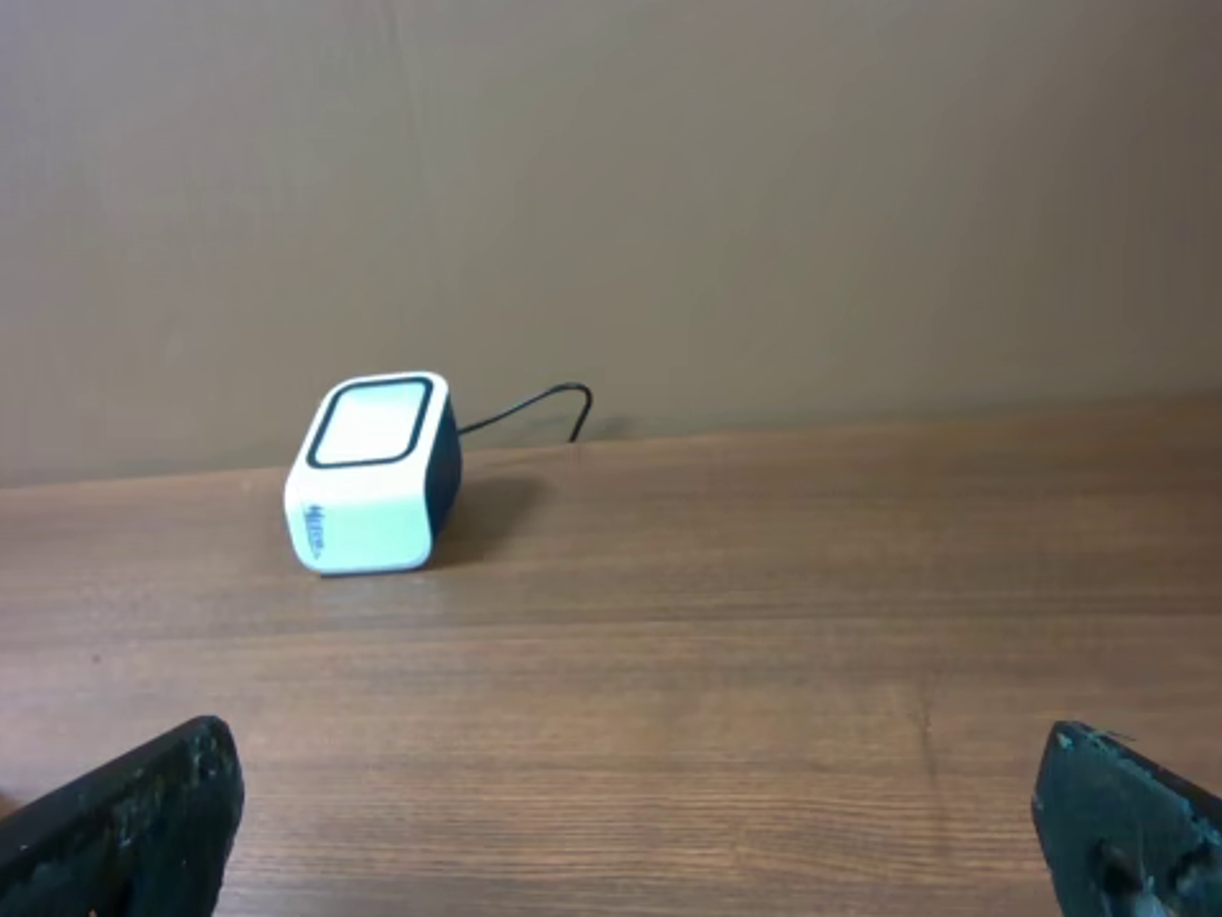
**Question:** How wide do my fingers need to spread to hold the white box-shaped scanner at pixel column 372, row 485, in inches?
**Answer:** 4.0 in

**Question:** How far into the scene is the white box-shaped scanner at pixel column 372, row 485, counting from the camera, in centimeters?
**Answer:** 48.8 cm

